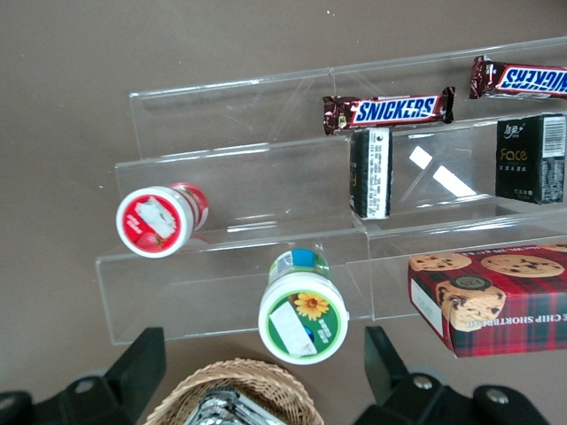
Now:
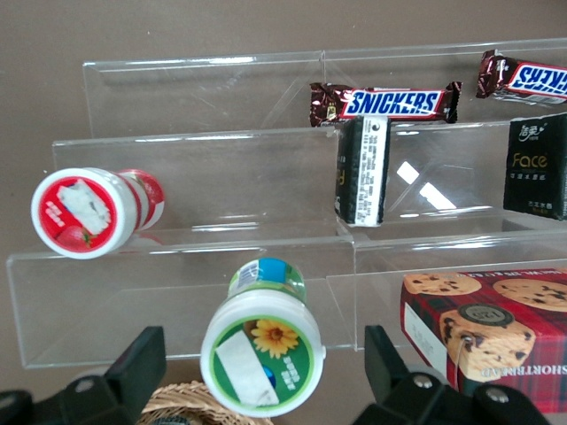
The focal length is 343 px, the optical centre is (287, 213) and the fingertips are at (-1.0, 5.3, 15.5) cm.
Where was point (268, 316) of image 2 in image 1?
[306, 290]
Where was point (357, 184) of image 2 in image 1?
[367, 185]
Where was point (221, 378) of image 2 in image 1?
[274, 336]
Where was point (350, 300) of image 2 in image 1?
[366, 280]
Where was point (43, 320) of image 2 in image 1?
[125, 308]
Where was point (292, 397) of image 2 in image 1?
[326, 348]
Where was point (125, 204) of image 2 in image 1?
[186, 214]
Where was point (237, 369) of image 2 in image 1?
[286, 329]
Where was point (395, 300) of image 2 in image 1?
[404, 277]
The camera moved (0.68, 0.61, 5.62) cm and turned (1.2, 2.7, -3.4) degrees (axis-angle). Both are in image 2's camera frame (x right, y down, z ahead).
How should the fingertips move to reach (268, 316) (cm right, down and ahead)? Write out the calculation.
In image 1: (306, 290)
Lens distortion: small
Without the rotation = (306, 290) rotated by (-1.2, -2.7, 3.4) degrees = (285, 298)
Parallax in y = 298 - 316 = -18 px
Pixels from centre = 298 - 213 = 85 px
Depth = (focal length * move down - pixels from centre * move ahead) / parallax = (343 * 0.61 - 85 * 5.62) / (-18) = (209.23 - 477.7) / (-18) = -268.47 / (-18) = 14.9 cm
Right of the camera = (x - centre x) * depth / focal length = (268 - 287) * 14.9 / 343 = -0.8 cm
Down from the camera = (y - centre y) * depth / focal length = (316 - 213) * 14.9 / 343 = 4.5 cm
Offset = (right, down, depth) - fingertips = (-0.8, 4.5, 14.9) - (-1.0, 5.3, 15.5) = (0.2, -0.8, -0.6) cm
Between the fingers? yes
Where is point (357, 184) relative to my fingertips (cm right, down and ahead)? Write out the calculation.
In image 1: (367, 185)
Lens distortion: small
Without the rotation = (367, 185) rotated by (-1.2, -2.7, 3.4) degrees = (351, 197)
Parallax in y = 197 - 184 = 13 px
Pixels from centre = 197 - 213 = -16 px
Depth = (focal length * move down - pixels from centre * move ahead) / parallax = (343 * 0.61 - (-16) * 5.62) / 13 = (209.23 - (-89.92)) / 13 = 299.15 / 13 = 23.0 cm
Right of the camera = (x - centre x) * depth / focal length = (357 - 287) * 23.0 / 343 = 4.7 cm
Down from the camera = (y - centre y) * depth / focal length = (184 - 213) * 23.0 / 343 = -1.9 cm
Offset = (right, down, depth) - fingertips = (4.7, -1.9, 23.0) - (-1.0, 5.3, 15.5) = (5.7, -7.2, 7.5) cm
Between the fingers? no
